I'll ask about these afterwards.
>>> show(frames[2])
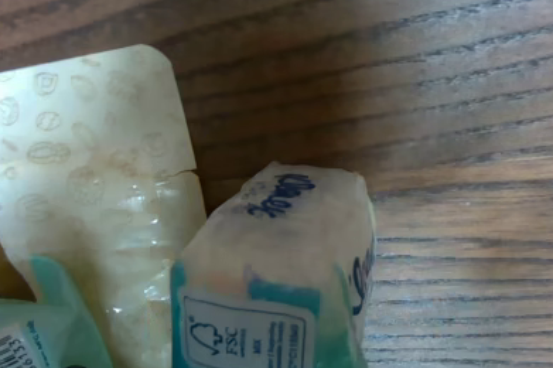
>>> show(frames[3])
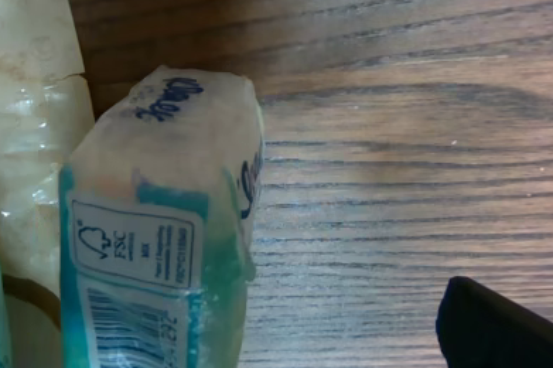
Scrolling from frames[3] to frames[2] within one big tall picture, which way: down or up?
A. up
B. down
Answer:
A
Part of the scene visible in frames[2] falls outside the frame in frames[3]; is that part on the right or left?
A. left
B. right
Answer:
A
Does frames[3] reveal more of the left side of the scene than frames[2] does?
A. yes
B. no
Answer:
B
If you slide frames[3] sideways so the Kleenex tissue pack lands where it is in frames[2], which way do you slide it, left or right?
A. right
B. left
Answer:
A
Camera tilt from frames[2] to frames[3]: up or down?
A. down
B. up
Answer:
A
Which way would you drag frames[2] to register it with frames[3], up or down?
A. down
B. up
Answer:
B
